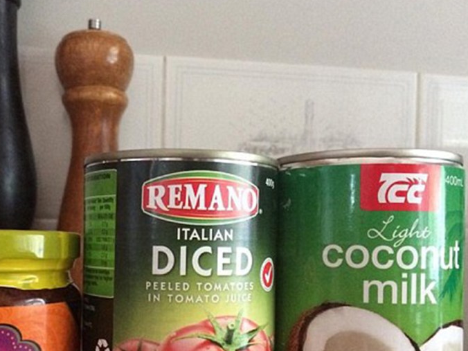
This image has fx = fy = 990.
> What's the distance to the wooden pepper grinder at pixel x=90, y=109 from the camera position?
approximately 0.579 meters
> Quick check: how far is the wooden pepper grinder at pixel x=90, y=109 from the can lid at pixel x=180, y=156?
approximately 0.212 meters
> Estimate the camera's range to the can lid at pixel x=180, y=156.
approximately 0.378 meters
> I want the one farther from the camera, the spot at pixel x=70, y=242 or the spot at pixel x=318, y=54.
the spot at pixel x=318, y=54
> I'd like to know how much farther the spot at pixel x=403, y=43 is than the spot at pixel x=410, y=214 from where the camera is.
approximately 0.286 meters
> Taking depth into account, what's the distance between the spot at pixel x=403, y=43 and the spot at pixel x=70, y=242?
approximately 0.355 meters
